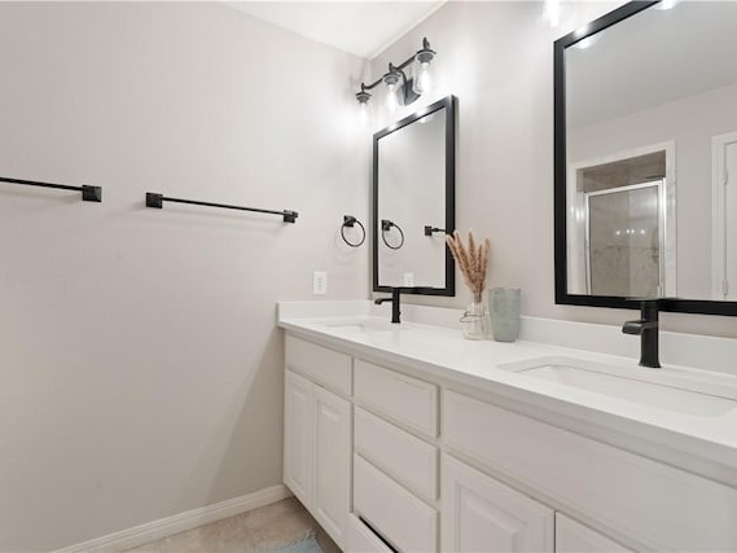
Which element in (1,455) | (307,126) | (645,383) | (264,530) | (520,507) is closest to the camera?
(520,507)

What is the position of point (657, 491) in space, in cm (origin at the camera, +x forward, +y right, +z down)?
(64, 46, 34)

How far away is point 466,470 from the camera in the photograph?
0.97 m

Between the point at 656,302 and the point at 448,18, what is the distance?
1.47m

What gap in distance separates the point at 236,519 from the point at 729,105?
2.26 m

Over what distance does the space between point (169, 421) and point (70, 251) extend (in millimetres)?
784

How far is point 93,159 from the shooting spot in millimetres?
1562

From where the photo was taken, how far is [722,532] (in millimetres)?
574

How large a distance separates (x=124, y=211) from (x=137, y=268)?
0.23 m

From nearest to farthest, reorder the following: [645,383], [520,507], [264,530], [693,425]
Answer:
[693,425]
[520,507]
[645,383]
[264,530]

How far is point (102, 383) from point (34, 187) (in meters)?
0.77

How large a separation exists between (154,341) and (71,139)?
838mm

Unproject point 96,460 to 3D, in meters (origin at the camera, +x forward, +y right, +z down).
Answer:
(1.57, -1.06, 0.72)

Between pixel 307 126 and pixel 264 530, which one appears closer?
pixel 264 530

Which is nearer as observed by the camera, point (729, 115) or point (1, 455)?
point (729, 115)

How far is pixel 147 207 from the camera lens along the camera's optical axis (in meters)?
1.66

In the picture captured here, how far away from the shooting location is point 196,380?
69.5 inches

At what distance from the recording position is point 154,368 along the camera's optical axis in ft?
5.51

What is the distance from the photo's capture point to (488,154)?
1.60 meters

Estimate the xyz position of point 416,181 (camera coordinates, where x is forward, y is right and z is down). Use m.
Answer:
(1.94, 0.23, -0.45)

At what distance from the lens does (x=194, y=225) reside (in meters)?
1.76

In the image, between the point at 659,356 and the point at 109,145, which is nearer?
the point at 659,356

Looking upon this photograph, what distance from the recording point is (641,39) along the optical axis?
1.15 meters
